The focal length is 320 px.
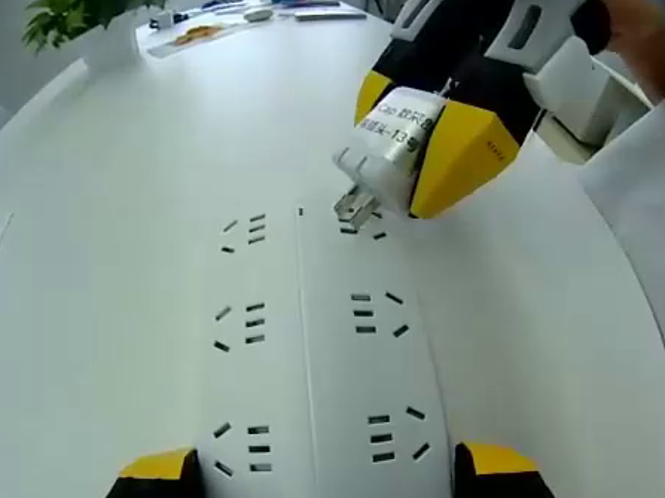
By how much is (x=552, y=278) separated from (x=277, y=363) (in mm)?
164

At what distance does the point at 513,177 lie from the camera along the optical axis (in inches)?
8.28

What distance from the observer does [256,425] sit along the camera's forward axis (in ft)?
0.278

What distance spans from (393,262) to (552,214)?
0.152 metres

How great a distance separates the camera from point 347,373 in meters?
0.096

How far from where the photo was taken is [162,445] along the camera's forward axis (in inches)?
3.99

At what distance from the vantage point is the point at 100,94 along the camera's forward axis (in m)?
0.382

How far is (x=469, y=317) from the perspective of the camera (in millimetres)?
140

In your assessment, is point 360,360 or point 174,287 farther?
point 174,287

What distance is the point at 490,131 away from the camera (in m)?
0.087

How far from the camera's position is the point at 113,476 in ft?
0.290

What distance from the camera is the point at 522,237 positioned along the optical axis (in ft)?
0.569

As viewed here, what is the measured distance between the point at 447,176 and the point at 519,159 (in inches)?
7.24

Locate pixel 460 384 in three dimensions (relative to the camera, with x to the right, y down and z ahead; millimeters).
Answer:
(57, 57, 121)

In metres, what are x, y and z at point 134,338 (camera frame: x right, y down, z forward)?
(-0.100, 0.041, 0.132)

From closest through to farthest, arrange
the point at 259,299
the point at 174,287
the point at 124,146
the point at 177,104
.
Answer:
the point at 259,299 < the point at 174,287 < the point at 124,146 < the point at 177,104

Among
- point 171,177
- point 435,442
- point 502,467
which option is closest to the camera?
point 502,467

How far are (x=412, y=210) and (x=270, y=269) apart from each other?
59 millimetres

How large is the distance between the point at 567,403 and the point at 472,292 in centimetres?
8.0

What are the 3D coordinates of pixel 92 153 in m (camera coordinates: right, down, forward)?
(-0.243, -0.113, 0.248)

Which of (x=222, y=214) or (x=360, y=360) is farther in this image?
(x=222, y=214)

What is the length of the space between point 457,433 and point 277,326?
87 millimetres

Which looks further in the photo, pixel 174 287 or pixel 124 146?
pixel 124 146
